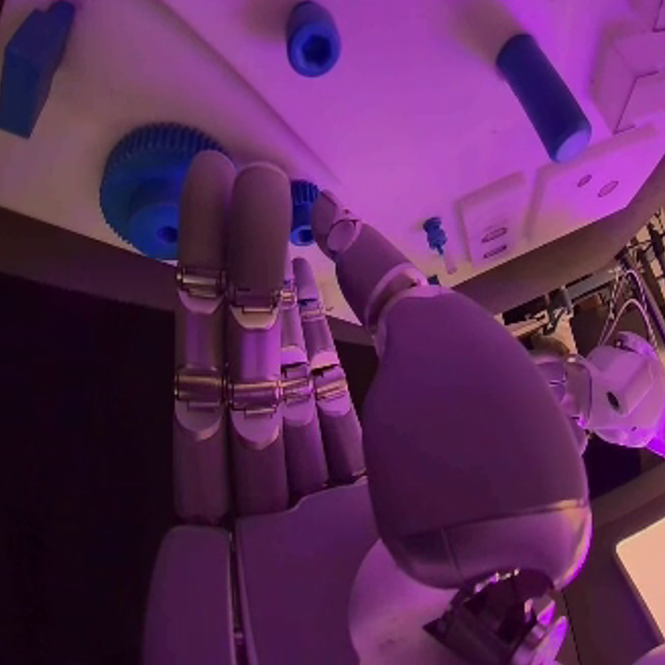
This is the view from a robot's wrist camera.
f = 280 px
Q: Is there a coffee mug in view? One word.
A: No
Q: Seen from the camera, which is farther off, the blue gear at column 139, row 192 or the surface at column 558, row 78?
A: blue gear at column 139, row 192
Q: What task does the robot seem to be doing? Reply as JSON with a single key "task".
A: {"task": "reaching for a small blue gear on a board of blue parts"}
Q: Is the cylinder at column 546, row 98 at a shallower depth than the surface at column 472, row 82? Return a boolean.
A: true
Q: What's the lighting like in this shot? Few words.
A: Dim, with a strong purple/magenta cast
